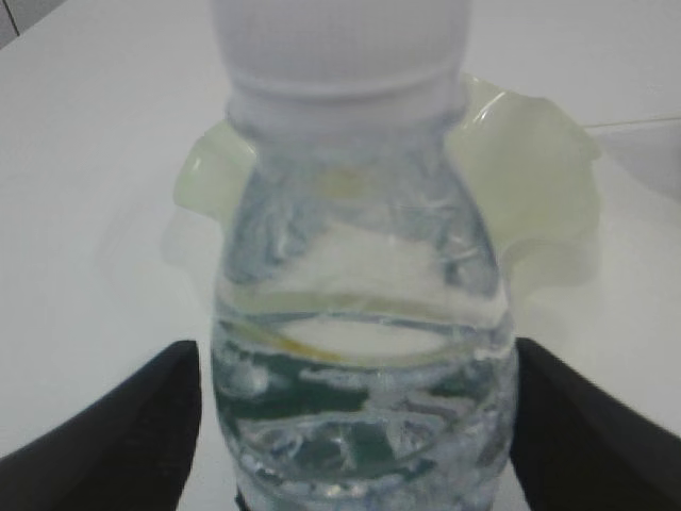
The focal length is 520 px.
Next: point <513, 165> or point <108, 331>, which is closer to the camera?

point <108, 331>

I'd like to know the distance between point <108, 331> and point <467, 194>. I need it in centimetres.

22.5 cm

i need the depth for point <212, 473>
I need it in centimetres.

20.1 cm

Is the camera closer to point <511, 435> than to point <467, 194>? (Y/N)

Y

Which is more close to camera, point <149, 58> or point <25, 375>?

point <25, 375>

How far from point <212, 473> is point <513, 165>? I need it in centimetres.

23.4 cm

